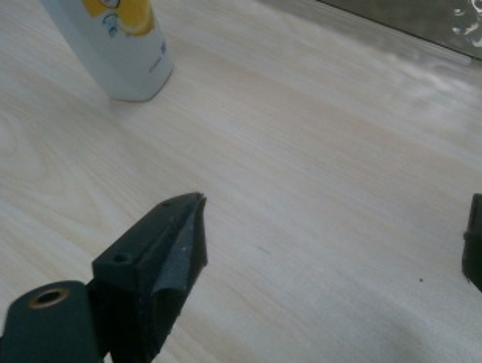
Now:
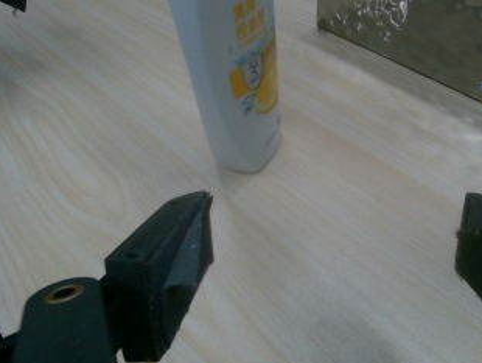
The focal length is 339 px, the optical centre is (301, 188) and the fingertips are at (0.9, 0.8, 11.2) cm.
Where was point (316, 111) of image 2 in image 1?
[209, 41]
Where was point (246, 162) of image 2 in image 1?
[134, 91]
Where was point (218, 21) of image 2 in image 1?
out of view
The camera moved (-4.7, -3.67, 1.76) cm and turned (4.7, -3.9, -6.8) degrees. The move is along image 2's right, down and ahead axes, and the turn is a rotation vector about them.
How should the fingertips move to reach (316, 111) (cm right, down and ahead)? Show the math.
Same point in image 1: (209, 41)
Lens distortion: small
With the camera's turn undone = (209, 41) rotated by (-4.7, 3.9, 6.8) degrees = (251, 67)
Parallax in x = 251 - 316 = -65 px
Pixels from centre = 251 - 301 = -50 px
Depth = (focal length · move right - pixels from centre · move ahead) / parallax = (339 · (-4.7) - (-50) · 1.76) / (-65) = (-1593.3 - (-88)) / (-65) = -1505.3 / (-65) = 23.2 cm
Right of the camera = (x - centre x) · depth / focal length = (316 - 301) · 23.2 / 339 = 1.0 cm
Down from the camera = (y - centre y) · depth / focal length = (111 - 188) · 23.2 / 339 = -5.3 cm
Offset = (right, down, depth) - fingertips = (1.0, -5.3, 23.2) - (0.9, 0.8, 11.2) = (0.1, -6.1, 12.0) cm
Would the fingertips close on that exact spot? no
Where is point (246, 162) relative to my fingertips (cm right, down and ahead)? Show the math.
Same point in image 1: (134, 91)
Lens distortion: small
With the camera's turn undone = (134, 91) rotated by (-4.7, 3.9, 6.8) degrees = (175, 106)
Parallax in x = 175 - 246 = -71 px
Pixels from centre = 175 - 301 = -126 px
Depth = (focal length · move right - pixels from centre · move ahead) / parallax = (339 · (-4.7) - (-126) · 1.76) / (-71) = (-1593.3 - (-221.76)) / (-71) = -1371.54 / (-71) = 19.3 cm
Right of the camera = (x - centre x) · depth / focal length = (246 - 301) · 19.3 / 339 = -3.1 cm
Down from the camera = (y - centre y) · depth / focal length = (162 - 188) · 19.3 / 339 = -1.5 cm
Offset = (right, down, depth) - fingertips = (-3.1, -1.5, 19.3) - (0.9, 0.8, 11.2) = (-4.0, -2.3, 8.1) cm
Would the fingertips close on that exact spot? no
